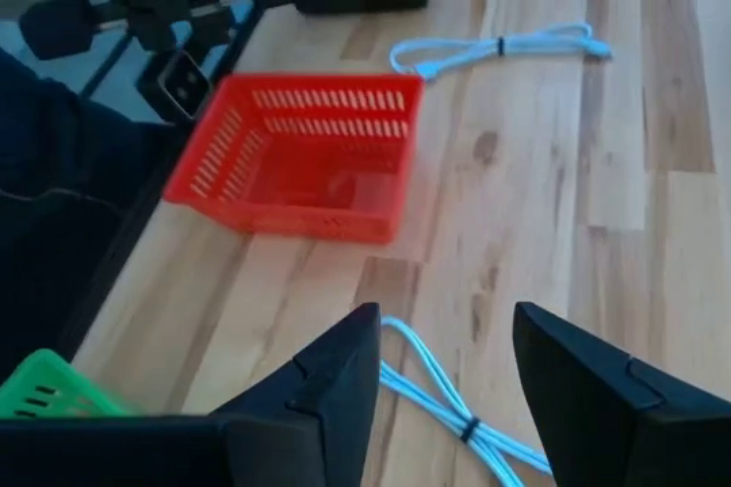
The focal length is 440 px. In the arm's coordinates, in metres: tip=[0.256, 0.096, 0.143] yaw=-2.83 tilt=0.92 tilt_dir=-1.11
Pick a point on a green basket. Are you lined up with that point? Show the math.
Green basket: at (46, 391)
Going straight down, the gripper lands at: (482, 422)
Offset right in the picture ≈ -0.231 m
Offset up in the picture ≈ 0.013 m
Picture right, in the arm's axes = (cos(yaw), sin(yaw)) = (cos(-2.83), sin(-2.83)) = (-0.952, -0.307)
Picture up, in the arm's axes = (-sin(yaw), cos(yaw)) = (0.307, -0.952)
Move = offset right · picture right + offset up · picture up = -0.231 · (-0.952, -0.307) + 0.013 · (0.307, -0.952) = (0.224, 0.059) m
Goal = tip + move = (0.256, 0.096) + (0.224, 0.059) = (0.480, 0.155) m
Distance to move = √(0.224² + 0.059²) = 0.232 m
Lined up (within 0.02 m)? 0.232 ≥ 0.02, so no
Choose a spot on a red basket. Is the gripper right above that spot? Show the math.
Red basket: at (293, 167)
Going straight down, the gripper lands at: (482, 422)
Offset right in the picture ≈ -0.132 m
Offset up in the picture ≈ 0.191 m
Picture right, in the arm's axes = (cos(yaw), sin(yaw)) = (cos(-2.83), sin(-2.83)) = (-0.952, -0.307)
Picture up, in the arm's axes = (-sin(yaw), cos(yaw)) = (0.307, -0.952)
Move = offset right · picture right + offset up · picture up = -0.132 · (-0.952, -0.307) + 0.191 · (0.307, -0.952) = (0.184, -0.141) m
Goal = tip + move = (0.256, 0.096) + (0.184, -0.141) = (0.440, -0.045) m
Distance to move = √(0.184² + (-0.141)²) = 0.232 m
Lined up (within 0.02 m)? 0.232 ≥ 0.02, so no
